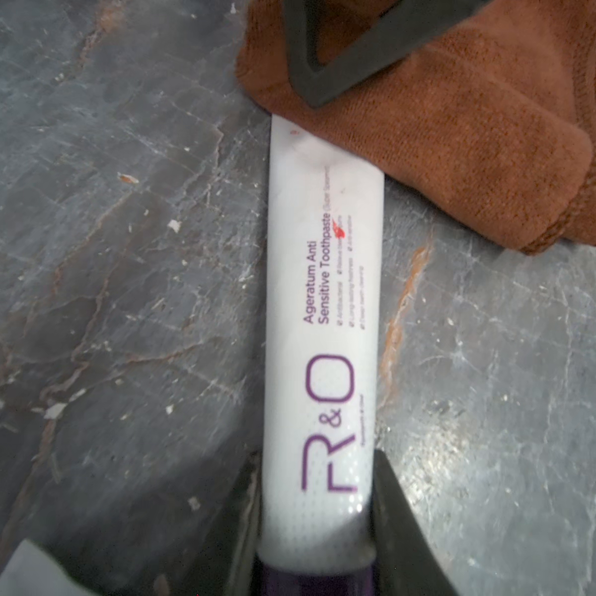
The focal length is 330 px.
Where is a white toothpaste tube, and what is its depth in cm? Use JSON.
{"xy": [325, 230], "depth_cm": 10.7}
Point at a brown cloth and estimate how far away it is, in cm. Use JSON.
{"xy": [484, 120], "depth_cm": 11.6}
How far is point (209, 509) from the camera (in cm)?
9.3
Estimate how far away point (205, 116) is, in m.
0.135
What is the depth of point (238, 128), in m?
0.136
